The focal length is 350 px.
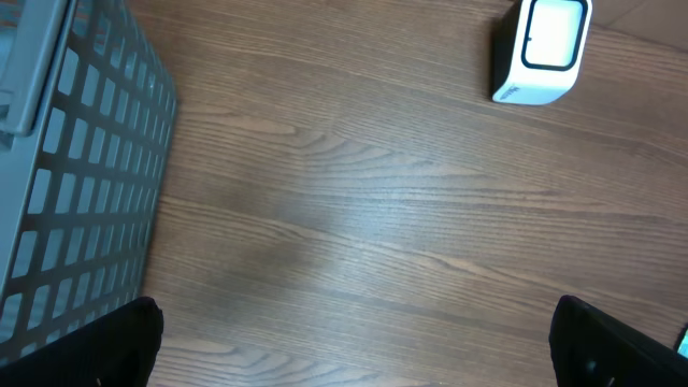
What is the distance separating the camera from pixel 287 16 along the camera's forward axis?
46.1 centimetres

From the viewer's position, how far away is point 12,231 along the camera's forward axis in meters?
0.165

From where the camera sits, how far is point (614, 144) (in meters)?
0.496

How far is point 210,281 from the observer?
1.416ft

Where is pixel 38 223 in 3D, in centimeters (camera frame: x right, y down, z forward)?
(-18.1, 1.6, 20.2)

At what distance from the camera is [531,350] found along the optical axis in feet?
1.530

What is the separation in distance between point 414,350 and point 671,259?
0.394 meters

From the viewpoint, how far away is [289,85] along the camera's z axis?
0.455 meters

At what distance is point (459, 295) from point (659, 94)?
0.421 meters

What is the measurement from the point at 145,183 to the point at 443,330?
39.7 centimetres

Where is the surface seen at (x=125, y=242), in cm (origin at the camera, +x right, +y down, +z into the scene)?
(-21.5, 4.6, 33.8)

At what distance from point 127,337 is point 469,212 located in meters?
0.445

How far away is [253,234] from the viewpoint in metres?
0.439

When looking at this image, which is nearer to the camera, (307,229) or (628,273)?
(307,229)

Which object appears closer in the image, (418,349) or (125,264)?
(125,264)

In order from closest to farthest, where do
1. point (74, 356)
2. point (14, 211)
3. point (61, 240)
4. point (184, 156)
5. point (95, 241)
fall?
point (74, 356)
point (14, 211)
point (61, 240)
point (95, 241)
point (184, 156)

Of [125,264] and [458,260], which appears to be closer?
[125,264]

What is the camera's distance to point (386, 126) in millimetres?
465

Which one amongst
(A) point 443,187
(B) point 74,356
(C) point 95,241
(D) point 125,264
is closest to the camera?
(B) point 74,356

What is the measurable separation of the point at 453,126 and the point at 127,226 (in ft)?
1.319

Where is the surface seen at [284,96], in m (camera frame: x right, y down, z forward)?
(-0.080, -0.128, 0.454)

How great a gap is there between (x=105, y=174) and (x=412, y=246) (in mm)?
343

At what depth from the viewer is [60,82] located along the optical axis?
7.84 inches
